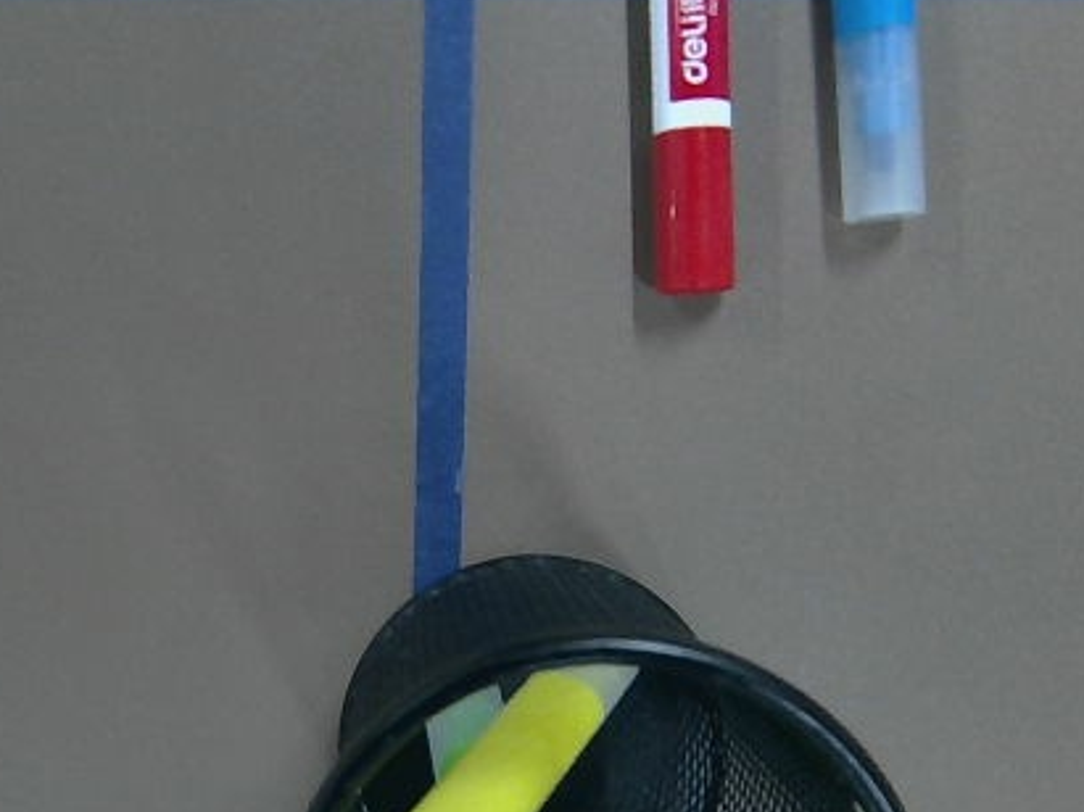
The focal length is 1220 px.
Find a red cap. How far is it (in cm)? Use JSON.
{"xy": [689, 156], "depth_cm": 23.6}
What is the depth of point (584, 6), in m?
0.25
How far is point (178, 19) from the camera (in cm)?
24.7
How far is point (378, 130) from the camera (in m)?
0.25
